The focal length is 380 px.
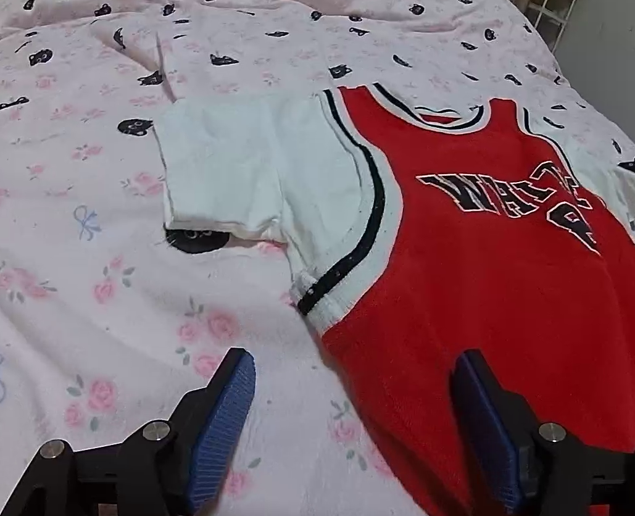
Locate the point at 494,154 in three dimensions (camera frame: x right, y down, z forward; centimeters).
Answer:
(13.8, -8.2, 26.9)

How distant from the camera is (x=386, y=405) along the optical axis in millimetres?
104

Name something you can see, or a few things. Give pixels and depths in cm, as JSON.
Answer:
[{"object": "red jersey-style shirt", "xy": [522, 274], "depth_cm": 16.7}, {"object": "pink cat-print bedspread", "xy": [39, 212], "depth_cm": 15.2}, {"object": "white rack", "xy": [559, 3], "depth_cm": 140.7}]

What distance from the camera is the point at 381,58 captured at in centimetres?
42.5

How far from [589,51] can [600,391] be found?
6.779ft

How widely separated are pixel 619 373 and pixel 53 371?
22.2 centimetres

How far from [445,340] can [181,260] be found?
0.105 meters

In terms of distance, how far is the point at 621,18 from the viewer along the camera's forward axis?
1087 millimetres

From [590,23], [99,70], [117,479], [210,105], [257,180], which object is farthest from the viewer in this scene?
[590,23]

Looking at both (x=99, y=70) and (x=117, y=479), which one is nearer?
(x=117, y=479)

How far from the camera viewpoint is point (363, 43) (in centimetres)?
46.6

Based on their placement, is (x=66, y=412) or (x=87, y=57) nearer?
(x=66, y=412)

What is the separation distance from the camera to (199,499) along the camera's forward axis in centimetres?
6.6

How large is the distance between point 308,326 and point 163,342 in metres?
0.050

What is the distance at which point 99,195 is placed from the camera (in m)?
0.171

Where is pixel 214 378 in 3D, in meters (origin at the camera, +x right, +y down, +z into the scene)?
(-0.028, 0.032, 0.097)

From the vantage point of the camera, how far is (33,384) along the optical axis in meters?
0.093

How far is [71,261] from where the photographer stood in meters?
0.137
